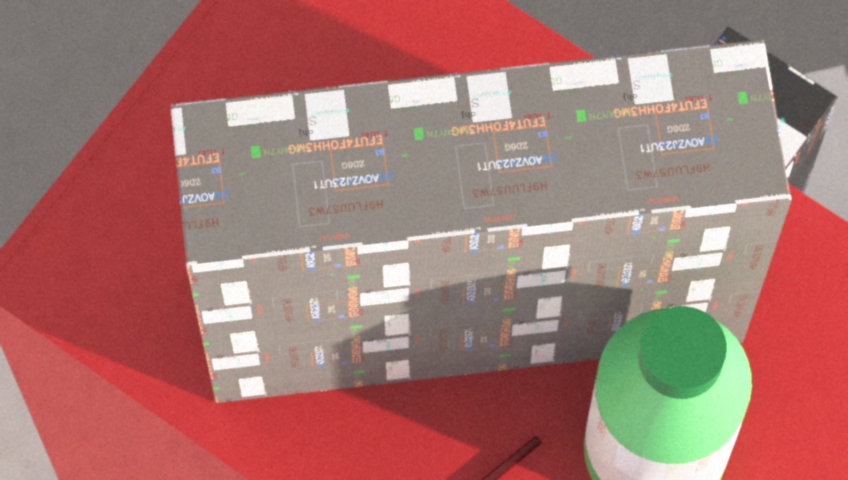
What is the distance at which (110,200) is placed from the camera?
47.12 inches

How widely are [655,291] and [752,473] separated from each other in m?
0.101

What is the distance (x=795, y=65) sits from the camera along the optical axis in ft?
7.998

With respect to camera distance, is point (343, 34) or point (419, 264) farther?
point (343, 34)

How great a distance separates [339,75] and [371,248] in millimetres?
208

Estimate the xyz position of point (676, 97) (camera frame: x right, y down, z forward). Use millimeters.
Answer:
(87, -49, 1038)

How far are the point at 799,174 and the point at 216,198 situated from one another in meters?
0.627

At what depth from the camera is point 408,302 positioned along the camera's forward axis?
3.544 ft

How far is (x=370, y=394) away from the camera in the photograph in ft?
3.840

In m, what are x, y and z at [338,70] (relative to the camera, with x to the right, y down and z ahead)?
(-0.035, -0.069, 1.216)

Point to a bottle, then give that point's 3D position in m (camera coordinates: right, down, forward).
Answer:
[667,399], at (0.085, 0.056, 1.052)

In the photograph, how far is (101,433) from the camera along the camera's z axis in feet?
4.186

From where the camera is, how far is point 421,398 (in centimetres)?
117.0

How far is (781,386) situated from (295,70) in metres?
0.233

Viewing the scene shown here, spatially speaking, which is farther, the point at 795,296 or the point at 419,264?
the point at 795,296

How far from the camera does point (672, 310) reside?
3.428ft

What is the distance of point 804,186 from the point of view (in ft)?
5.407

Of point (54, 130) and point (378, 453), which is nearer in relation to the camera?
point (378, 453)
